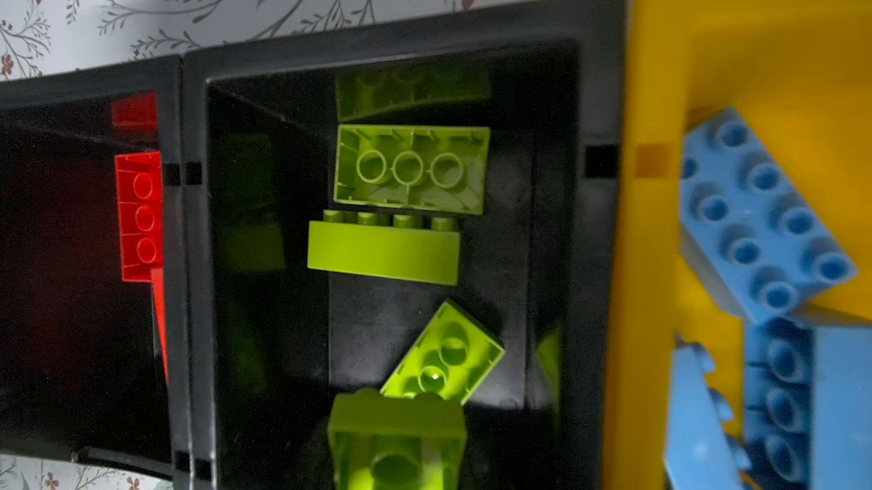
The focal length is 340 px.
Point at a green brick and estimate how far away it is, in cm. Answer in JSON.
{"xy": [414, 166], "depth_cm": 14.4}
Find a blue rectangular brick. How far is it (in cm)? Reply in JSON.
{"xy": [762, 252], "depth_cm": 11.1}
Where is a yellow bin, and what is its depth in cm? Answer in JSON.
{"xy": [782, 43], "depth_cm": 7.4}
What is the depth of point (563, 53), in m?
0.081
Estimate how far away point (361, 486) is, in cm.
7.8
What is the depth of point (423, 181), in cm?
14.2
